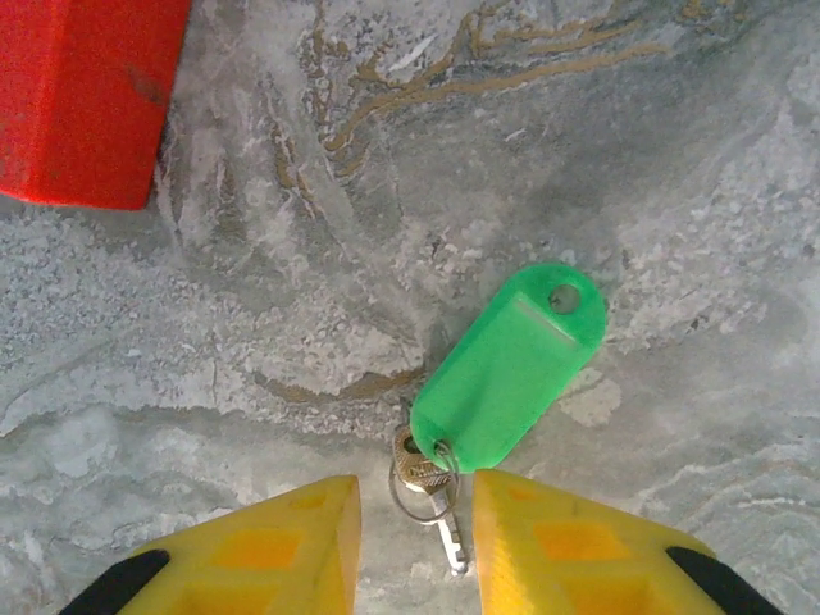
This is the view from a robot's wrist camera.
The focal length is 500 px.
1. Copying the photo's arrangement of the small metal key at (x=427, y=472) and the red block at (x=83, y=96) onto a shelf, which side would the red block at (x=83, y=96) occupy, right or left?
left
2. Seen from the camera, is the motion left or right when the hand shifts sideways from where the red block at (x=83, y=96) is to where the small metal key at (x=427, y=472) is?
right
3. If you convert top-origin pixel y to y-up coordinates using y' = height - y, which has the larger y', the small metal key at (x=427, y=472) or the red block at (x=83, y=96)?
the red block
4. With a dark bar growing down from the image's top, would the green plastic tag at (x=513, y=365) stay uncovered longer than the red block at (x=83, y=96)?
yes
